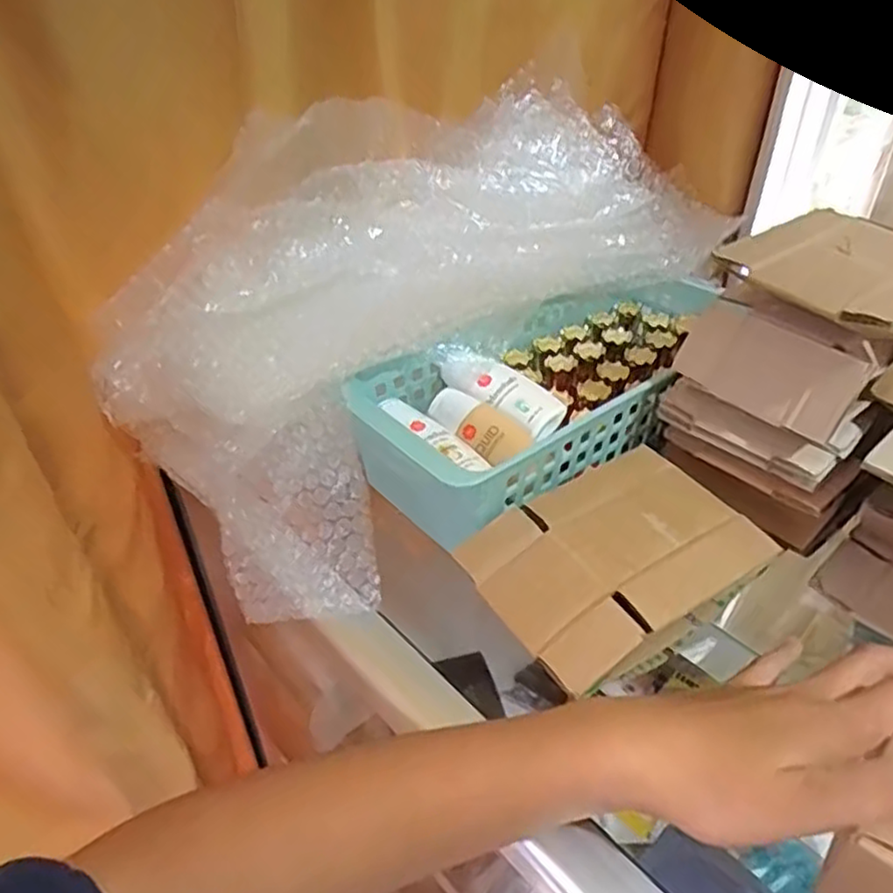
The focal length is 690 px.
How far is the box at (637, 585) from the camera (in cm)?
36.6
